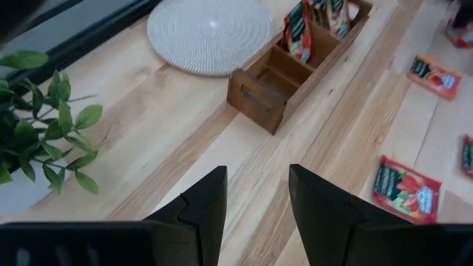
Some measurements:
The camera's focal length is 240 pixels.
Should the gripper go up or down in the frame to retreat from the dark green label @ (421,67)? down
In the picture, would the plant be moved right or left to get to the red tea packet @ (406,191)? right
Robot gripper question: is the wooden box @ (276,80) within 400 mm of the fingertips in a straight line? (Y/N) Y.
What direction should the gripper shift laterally to get farther from the dark green label? left
Hey, can you tell me whether the wooden box @ (276,80) is closer to the camera or farther from it than the plant? farther
